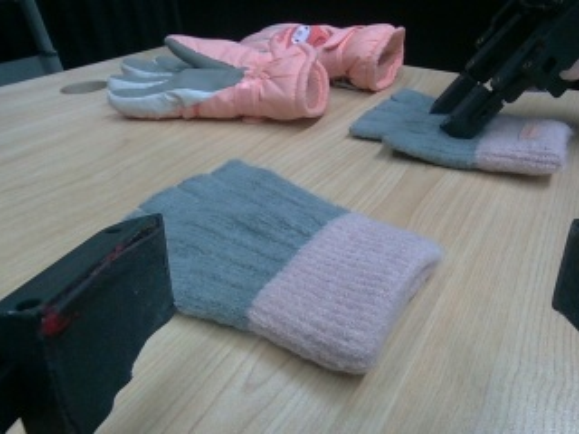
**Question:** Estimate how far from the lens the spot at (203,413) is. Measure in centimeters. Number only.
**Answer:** 13.6

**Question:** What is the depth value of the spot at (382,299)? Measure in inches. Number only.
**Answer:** 5.8

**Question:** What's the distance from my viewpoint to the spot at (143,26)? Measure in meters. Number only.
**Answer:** 1.382

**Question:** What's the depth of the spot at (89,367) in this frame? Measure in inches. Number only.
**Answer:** 2.7

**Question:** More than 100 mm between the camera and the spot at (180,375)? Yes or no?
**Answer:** yes

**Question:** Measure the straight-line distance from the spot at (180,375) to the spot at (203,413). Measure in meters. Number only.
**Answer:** 0.019

